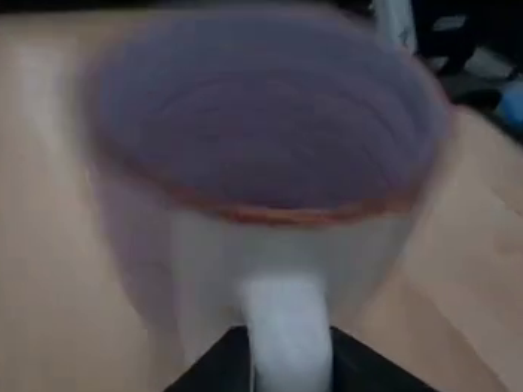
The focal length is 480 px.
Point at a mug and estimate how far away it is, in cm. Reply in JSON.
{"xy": [267, 121], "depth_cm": 15.7}
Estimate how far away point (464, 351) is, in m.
0.202
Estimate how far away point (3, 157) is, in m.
0.242
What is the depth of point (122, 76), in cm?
13.2
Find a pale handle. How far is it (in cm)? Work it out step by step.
Pixel: (283, 295)
Endpoints: (254, 363), (331, 356)
Size in the image = √((331 - 254)² + (363 - 356)²) = 77 px
True size ≈ 1.5 cm
Distance = focal length × true size / size in the image = 480 × 1.5 / 77 = 9.4 cm
